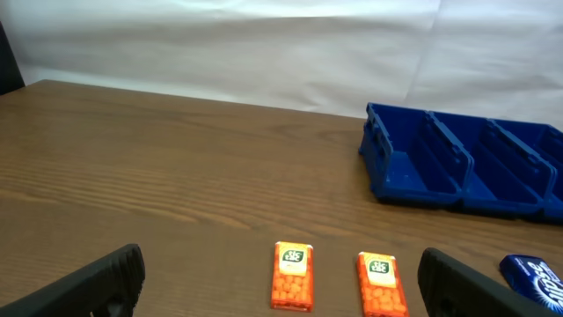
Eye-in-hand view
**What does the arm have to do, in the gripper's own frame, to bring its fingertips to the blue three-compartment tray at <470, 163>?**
218 millimeters right; 82 millimeters down; 246 millimeters forward

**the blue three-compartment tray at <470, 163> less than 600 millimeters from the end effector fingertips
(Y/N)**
Y

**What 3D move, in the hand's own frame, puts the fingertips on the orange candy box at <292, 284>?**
8 millimeters right; 141 millimeters down; 108 millimeters forward

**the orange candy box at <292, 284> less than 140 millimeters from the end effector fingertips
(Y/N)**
N

